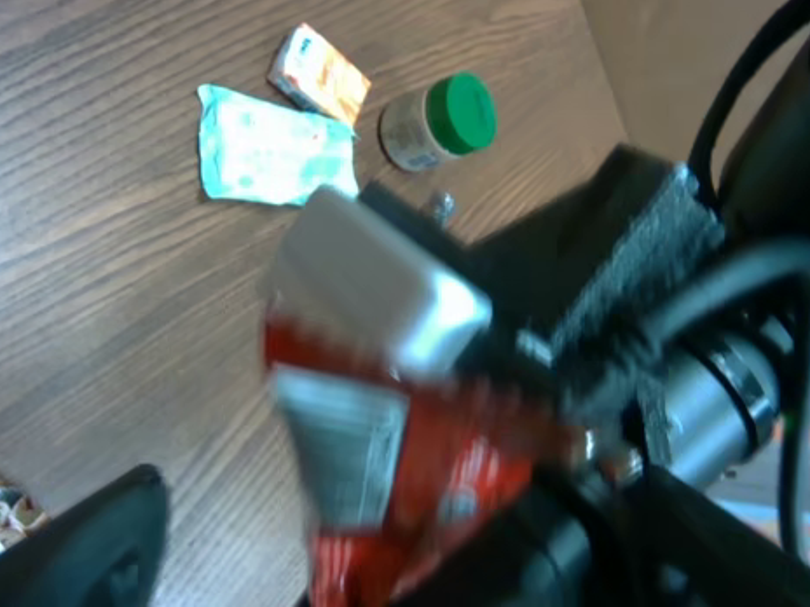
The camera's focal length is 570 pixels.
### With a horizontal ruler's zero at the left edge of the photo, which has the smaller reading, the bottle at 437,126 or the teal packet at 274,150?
The teal packet.

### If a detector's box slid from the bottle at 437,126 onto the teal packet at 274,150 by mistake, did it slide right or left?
Left.

